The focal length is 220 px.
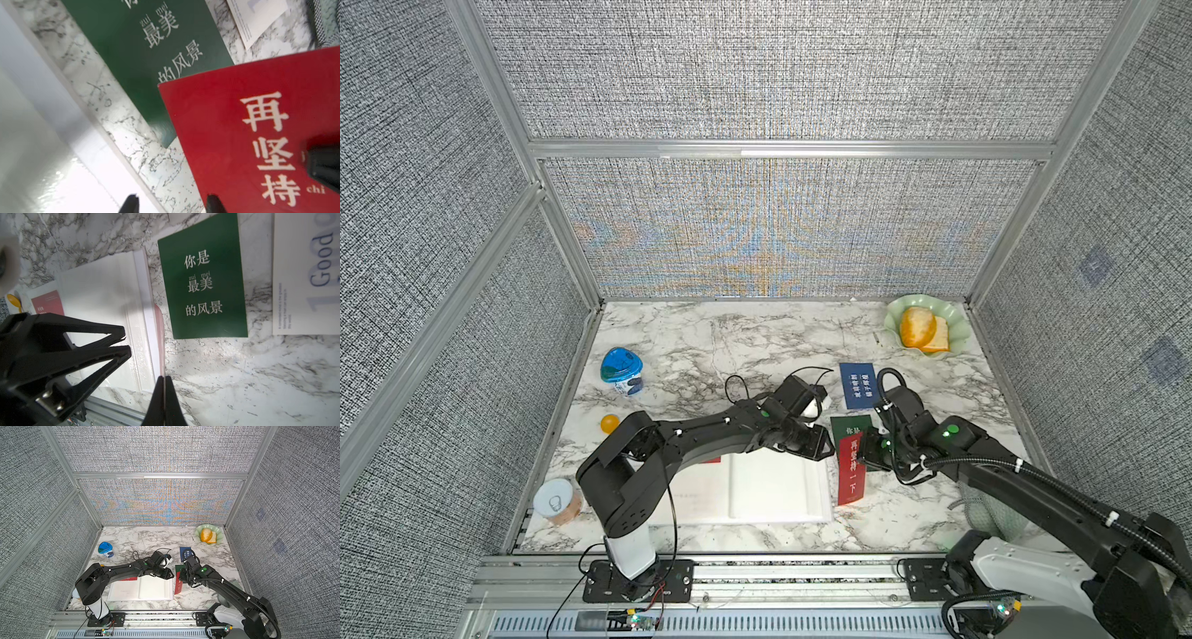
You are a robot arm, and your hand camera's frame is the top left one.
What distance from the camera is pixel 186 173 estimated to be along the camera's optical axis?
0.189 metres

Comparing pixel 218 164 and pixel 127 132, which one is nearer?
pixel 218 164

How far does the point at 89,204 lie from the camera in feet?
0.460

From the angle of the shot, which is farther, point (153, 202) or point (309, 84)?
point (153, 202)

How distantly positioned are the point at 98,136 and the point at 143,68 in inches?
2.02

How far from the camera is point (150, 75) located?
157 millimetres

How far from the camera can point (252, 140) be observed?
110mm

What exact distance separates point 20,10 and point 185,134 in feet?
0.341

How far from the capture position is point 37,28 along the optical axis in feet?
0.373

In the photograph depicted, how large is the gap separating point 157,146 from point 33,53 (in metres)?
0.098

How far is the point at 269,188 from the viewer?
0.119m

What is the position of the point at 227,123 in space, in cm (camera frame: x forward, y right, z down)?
(11.0, 2.8, 0.7)

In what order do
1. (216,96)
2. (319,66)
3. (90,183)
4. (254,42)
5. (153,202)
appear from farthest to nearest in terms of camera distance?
(254,42) > (153,202) > (90,183) > (216,96) > (319,66)

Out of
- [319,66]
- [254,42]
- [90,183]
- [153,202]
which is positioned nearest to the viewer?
[319,66]

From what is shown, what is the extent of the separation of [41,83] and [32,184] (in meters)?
0.049

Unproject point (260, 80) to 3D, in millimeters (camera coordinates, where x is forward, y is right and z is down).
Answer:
(93, 38, -11)

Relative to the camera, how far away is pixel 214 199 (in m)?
0.080

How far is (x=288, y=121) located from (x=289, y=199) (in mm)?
43

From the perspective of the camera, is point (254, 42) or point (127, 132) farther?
point (254, 42)

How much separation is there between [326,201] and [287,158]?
27 mm

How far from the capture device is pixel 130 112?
152 mm

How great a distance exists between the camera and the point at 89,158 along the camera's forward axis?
0.138 meters

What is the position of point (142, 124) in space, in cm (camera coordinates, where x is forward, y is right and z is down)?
(15.9, -1.9, 1.1)
